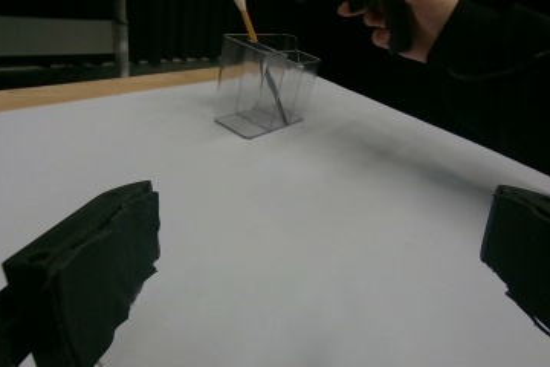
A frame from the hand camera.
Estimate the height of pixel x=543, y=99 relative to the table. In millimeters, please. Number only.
129
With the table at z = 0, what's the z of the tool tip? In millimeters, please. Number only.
114
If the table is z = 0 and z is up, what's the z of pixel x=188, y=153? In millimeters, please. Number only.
0
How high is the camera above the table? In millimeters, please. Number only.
179
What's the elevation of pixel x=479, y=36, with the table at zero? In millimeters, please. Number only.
165
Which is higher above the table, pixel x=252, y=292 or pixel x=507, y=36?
pixel x=507, y=36
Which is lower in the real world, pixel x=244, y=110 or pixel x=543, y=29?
pixel x=244, y=110
